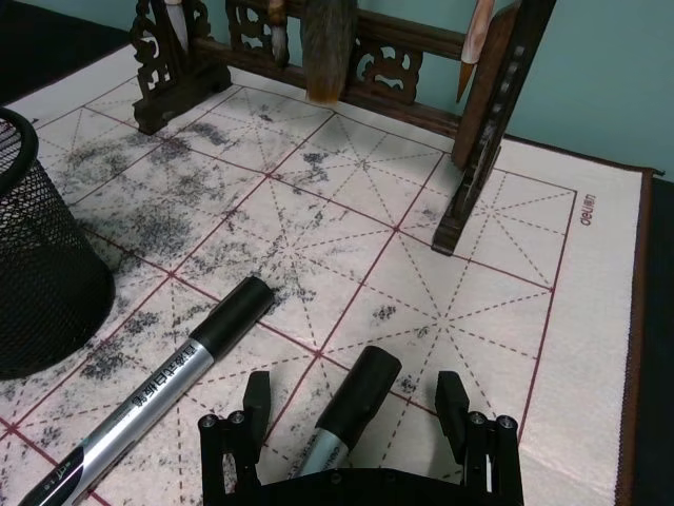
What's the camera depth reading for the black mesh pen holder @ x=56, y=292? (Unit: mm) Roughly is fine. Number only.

187

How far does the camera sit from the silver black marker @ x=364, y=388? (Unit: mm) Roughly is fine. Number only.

182

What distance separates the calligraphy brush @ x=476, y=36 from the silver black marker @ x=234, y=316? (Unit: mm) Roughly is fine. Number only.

182

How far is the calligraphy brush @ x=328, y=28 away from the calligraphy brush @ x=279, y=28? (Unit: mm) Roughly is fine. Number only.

52

